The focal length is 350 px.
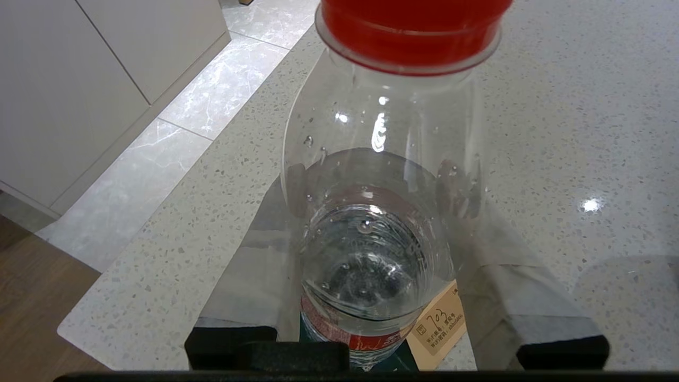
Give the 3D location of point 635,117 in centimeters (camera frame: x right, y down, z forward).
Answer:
(25.2, -6.7, 29.5)

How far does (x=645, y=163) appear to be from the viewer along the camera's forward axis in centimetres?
27.2

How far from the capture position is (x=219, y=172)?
0.915ft

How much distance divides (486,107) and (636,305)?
0.596ft

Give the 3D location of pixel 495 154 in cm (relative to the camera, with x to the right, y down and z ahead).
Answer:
(12.5, -3.4, 28.0)

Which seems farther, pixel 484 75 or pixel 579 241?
pixel 484 75

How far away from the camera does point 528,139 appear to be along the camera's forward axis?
286mm

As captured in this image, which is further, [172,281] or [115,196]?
[115,196]

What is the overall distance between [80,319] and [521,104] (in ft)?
1.262

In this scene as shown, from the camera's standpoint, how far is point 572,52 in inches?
13.21

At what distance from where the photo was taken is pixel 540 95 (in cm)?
30.9

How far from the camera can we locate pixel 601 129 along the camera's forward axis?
11.39 inches

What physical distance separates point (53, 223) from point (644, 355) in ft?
4.807

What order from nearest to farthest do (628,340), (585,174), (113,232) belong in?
(628,340), (585,174), (113,232)

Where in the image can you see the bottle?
(379,211)

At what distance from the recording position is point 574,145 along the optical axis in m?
0.282

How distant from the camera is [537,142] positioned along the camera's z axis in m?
0.284

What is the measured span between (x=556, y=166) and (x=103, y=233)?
4.157ft
